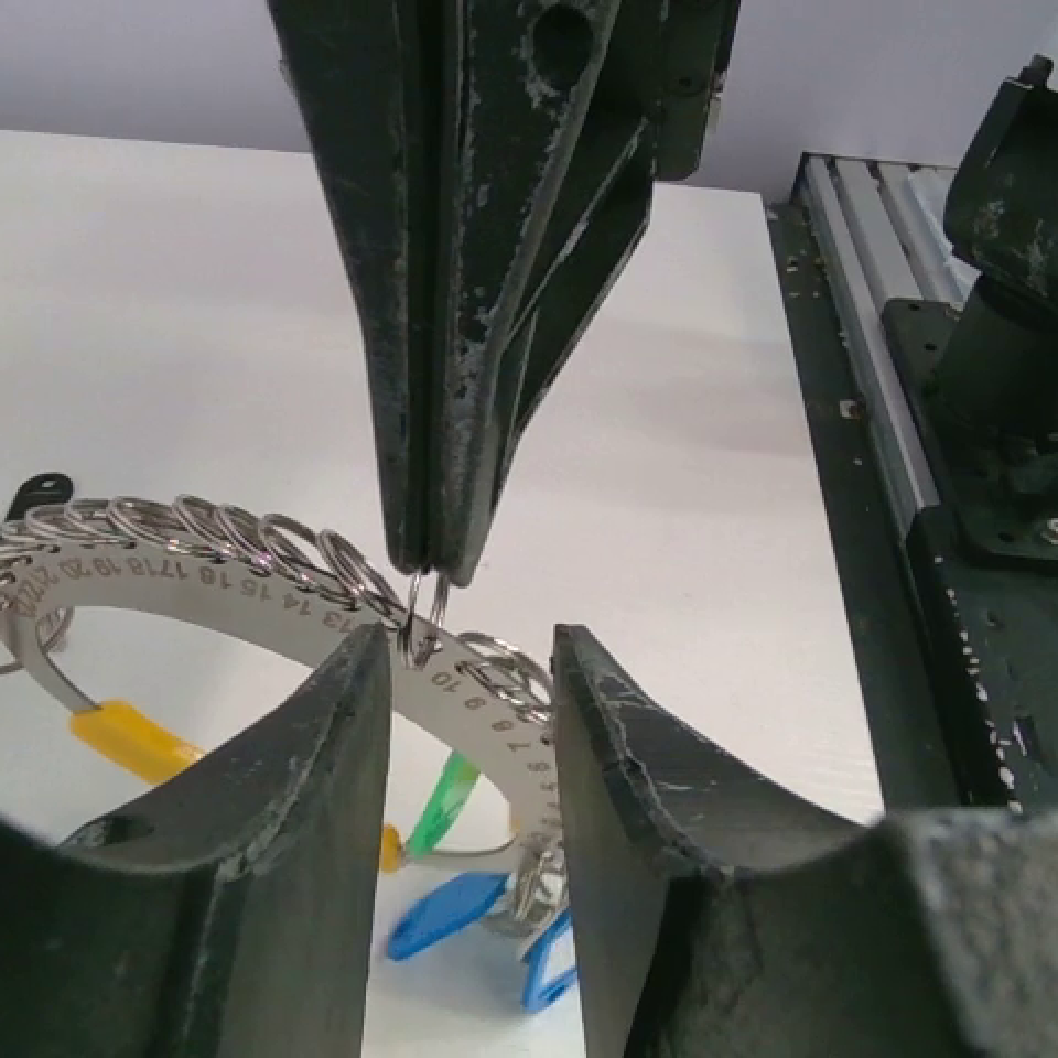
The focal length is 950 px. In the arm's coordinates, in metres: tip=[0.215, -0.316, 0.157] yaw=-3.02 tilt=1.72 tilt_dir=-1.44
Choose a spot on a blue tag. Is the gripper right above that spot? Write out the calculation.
Blue tag: at (459, 902)
Where the gripper would land: (465, 1021)
Error right in the picture ~ -0.002 m
Error up in the picture ~ 0.024 m
Picture right, in the arm's axes = (cos(yaw), sin(yaw)) = (cos(-3.02), sin(-3.02)) = (-0.993, -0.121)
Picture up, in the arm's axes = (-sin(yaw), cos(yaw)) = (0.121, -0.993)
Move = error right * picture right + error up * picture up = -0.002 * (-0.993, -0.121) + 0.024 * (0.121, -0.993) = (0.005, -0.024) m
Target = tip + move = (0.215, -0.316) + (0.005, -0.024) = (0.220, -0.340) m
Length of the move = sqrt(0.005**2 + (-0.024)**2) = 0.025 m
Lined up (within 0.02 m)? 0.025 >= 0.02, so no
